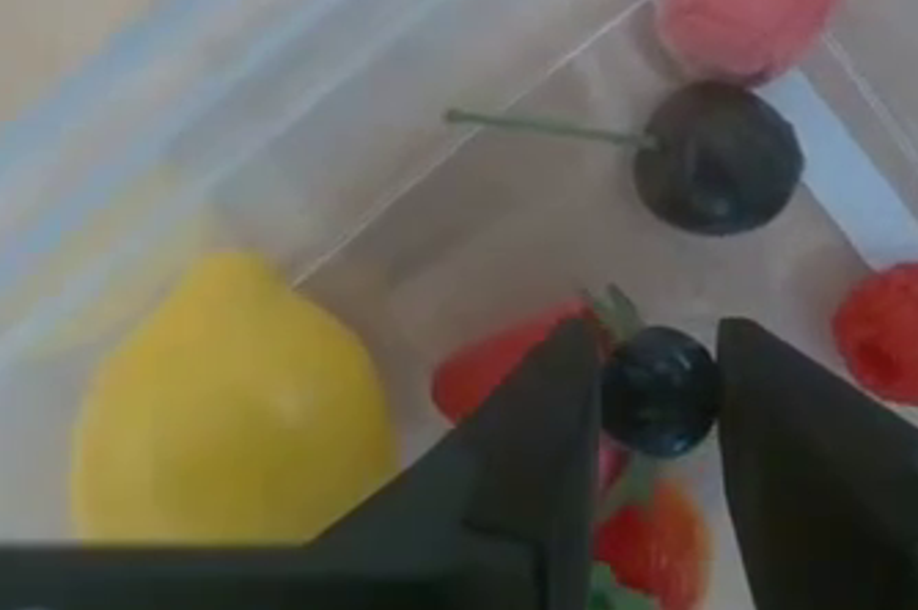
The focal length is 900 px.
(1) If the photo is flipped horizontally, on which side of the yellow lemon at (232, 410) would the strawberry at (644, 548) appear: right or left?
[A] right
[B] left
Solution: B
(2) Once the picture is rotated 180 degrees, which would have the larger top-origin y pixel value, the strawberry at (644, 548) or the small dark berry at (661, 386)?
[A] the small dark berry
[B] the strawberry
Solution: A
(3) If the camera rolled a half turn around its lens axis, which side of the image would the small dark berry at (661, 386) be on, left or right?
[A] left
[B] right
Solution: A
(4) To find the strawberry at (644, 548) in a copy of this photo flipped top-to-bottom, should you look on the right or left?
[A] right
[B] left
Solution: A
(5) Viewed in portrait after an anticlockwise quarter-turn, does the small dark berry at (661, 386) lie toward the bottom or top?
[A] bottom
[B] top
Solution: B
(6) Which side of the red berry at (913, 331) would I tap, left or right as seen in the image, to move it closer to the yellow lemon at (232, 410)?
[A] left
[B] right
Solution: B
